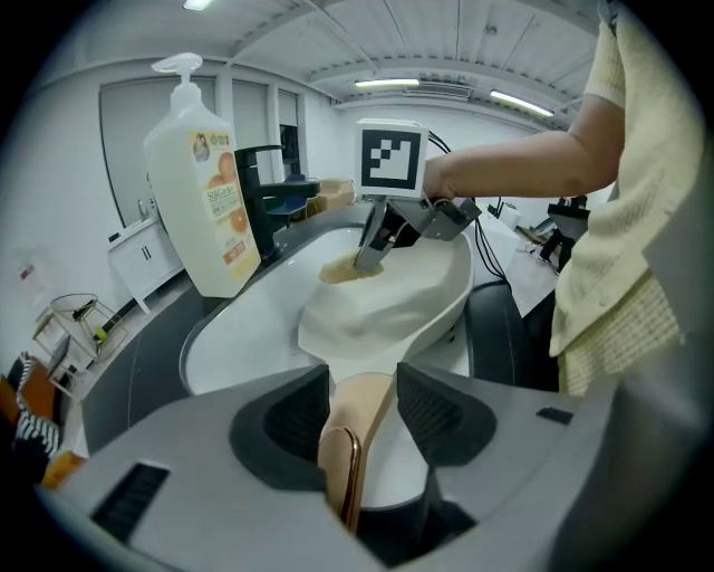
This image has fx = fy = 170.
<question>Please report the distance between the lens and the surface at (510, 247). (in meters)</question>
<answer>approximately 1.030 meters</answer>
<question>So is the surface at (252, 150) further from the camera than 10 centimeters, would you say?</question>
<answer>yes</answer>
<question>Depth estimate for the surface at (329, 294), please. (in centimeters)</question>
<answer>approximately 36.8 centimeters</answer>
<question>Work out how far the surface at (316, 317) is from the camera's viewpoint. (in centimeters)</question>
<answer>approximately 32.2 centimeters</answer>
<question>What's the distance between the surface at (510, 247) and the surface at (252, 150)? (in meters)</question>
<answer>approximately 1.574 meters</answer>
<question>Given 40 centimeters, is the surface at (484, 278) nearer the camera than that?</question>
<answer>yes</answer>
